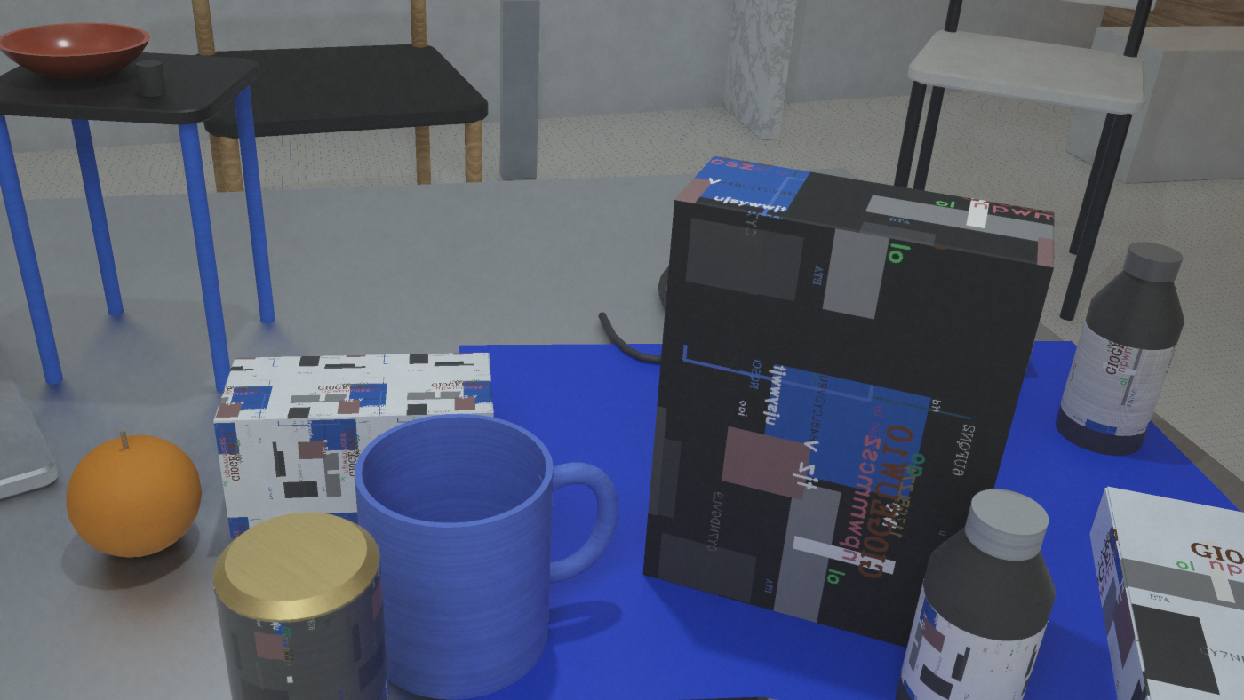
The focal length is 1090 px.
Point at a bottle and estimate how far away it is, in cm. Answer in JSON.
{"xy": [1124, 353], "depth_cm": 65.1}
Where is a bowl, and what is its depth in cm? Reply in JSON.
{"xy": [74, 44], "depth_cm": 67.2}
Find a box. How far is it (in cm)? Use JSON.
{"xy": [326, 424], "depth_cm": 54.1}
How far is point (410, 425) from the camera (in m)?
0.497
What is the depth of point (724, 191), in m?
0.469
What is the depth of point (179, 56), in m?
0.694
